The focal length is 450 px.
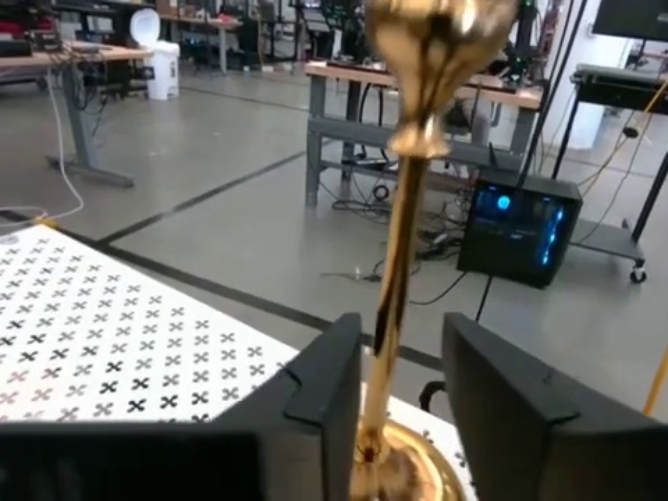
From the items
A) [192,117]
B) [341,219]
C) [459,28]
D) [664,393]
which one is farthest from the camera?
[192,117]

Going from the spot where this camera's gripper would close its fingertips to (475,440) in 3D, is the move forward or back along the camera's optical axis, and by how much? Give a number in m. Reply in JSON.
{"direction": "back", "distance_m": 0.026}

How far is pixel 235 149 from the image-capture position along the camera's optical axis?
11.893ft

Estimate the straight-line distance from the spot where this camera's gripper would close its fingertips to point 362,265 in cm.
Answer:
213.0

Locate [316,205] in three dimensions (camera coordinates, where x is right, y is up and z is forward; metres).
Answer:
(-0.104, 0.280, 2.814)

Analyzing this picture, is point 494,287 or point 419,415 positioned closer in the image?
point 419,415

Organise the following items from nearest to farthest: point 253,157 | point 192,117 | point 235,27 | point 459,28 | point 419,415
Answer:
point 459,28
point 419,415
point 253,157
point 192,117
point 235,27

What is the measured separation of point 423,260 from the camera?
91.12 inches

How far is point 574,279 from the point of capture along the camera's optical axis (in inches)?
88.20

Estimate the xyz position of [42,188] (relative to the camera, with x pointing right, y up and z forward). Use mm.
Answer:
(-1712, 364, 2722)

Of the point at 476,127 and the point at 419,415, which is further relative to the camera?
the point at 476,127

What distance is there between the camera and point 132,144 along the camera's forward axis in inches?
139.93

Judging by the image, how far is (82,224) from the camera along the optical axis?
2.38 m

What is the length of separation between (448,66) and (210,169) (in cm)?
331.1

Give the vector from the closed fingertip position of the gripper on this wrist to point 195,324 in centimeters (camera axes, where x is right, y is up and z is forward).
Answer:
(-8.1, -1.6, 10.9)

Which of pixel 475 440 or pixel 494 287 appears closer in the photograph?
pixel 475 440

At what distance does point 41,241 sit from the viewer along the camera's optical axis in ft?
0.89

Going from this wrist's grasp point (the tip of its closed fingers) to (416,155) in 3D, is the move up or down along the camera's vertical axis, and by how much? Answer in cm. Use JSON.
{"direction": "up", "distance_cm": 3.6}

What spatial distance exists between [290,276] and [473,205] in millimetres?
936

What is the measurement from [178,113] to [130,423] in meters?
4.83

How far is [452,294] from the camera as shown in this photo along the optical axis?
205.4cm

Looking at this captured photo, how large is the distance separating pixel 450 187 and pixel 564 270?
0.76 meters

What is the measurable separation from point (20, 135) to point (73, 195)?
4.227ft

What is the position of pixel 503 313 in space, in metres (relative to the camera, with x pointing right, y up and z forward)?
(0.744, -0.278, 1.946)

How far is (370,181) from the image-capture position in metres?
3.04

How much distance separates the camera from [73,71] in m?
2.60

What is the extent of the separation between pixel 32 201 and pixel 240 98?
3007 mm
